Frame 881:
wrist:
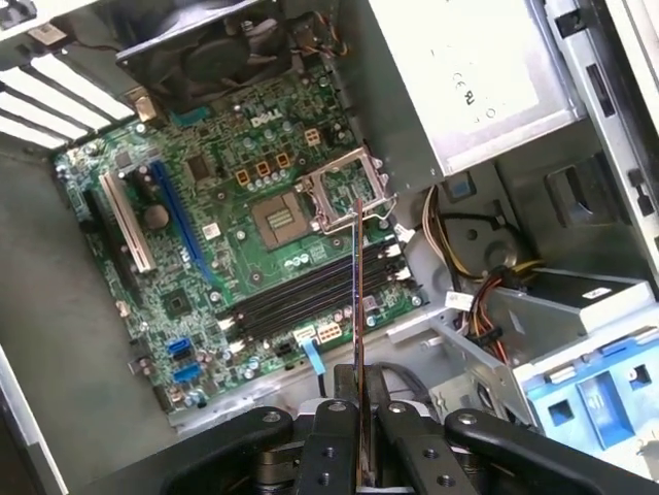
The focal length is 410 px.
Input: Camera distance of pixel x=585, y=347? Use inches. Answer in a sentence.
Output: It's about 8.1 inches away.
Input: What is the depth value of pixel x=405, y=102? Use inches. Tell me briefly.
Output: 8.6 inches, roughly.
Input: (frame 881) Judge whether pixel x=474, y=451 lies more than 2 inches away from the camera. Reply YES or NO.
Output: YES
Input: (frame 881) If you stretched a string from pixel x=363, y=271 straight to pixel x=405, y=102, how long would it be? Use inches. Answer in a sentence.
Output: The distance is about 6.4 inches.
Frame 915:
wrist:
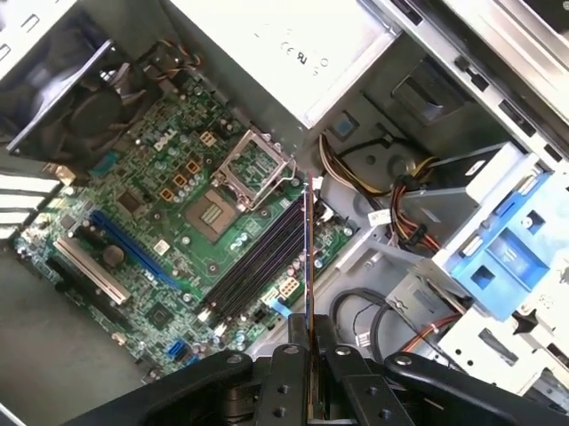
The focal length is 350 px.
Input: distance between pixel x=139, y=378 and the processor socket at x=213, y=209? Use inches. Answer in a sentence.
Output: I'd say 7.0 inches.
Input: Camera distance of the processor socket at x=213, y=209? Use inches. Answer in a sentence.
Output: It's 13.8 inches away.
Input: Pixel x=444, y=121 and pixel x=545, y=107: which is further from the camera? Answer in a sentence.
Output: Pixel x=444, y=121 is the farther one.
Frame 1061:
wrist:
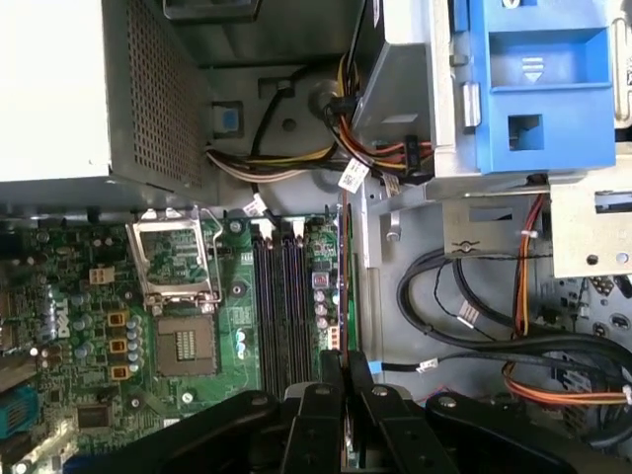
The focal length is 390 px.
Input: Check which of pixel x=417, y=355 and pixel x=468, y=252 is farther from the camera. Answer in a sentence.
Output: Pixel x=417, y=355 is more distant.
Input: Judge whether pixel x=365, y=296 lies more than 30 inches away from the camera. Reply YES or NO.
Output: NO
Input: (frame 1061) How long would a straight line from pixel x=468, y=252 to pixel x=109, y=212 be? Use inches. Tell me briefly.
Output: 9.5 inches
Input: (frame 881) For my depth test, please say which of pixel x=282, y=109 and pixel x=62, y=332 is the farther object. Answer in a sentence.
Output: Pixel x=282, y=109 is farther.
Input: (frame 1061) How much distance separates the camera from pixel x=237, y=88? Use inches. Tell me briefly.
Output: Looks like 10.9 inches.
